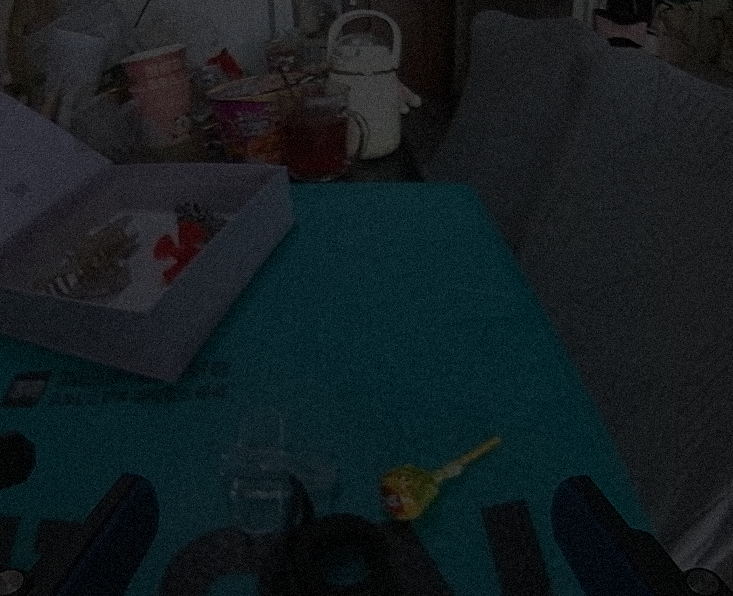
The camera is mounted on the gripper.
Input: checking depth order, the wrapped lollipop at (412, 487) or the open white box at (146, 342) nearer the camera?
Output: The wrapped lollipop
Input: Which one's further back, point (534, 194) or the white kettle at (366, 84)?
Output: Point (534, 194)
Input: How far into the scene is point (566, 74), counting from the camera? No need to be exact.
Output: Approximately 582 millimetres
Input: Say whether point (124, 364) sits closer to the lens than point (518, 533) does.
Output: Nope
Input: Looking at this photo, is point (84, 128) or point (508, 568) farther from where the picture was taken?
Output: Point (84, 128)
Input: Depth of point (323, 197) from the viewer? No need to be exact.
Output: Approximately 489 millimetres
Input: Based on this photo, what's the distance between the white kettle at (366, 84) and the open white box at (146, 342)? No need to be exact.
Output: Approximately 414 millimetres
